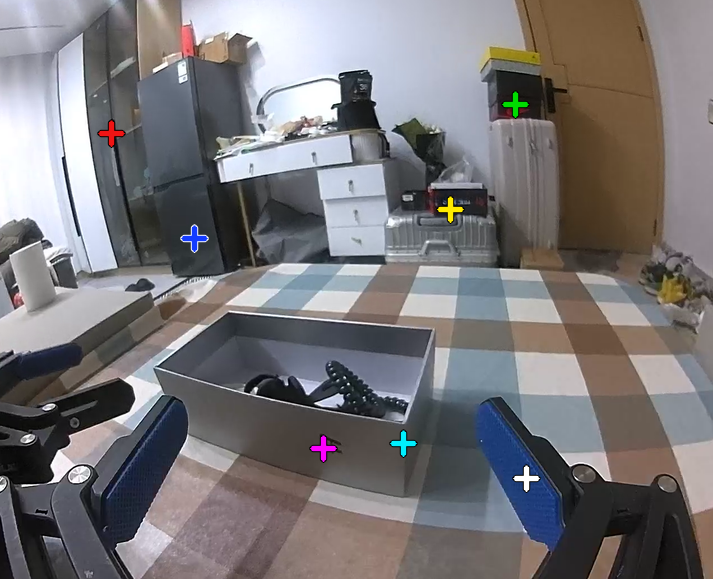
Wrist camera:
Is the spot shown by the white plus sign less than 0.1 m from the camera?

yep

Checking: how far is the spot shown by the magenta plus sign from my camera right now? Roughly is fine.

0.2 m

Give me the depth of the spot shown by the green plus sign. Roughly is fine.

1.3 m

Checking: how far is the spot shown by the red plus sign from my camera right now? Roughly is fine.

1.9 m

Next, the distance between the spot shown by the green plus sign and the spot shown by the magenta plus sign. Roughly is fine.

1.7 m

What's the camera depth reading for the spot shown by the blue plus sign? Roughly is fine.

2.0 m

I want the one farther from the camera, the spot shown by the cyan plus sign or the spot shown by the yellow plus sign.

the spot shown by the yellow plus sign

